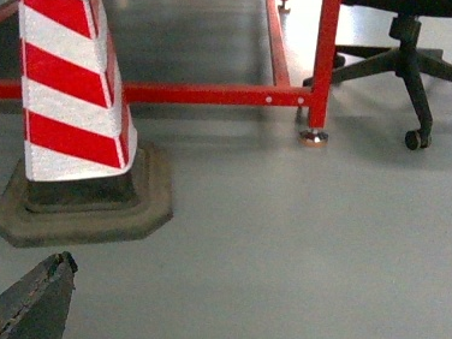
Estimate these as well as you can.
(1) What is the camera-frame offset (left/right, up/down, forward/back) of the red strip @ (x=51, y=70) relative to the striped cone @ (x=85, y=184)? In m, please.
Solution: 0.037 to the left, then 0.215 up, then 0.099 back
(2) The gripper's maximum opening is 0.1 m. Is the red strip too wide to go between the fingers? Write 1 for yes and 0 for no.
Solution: 0
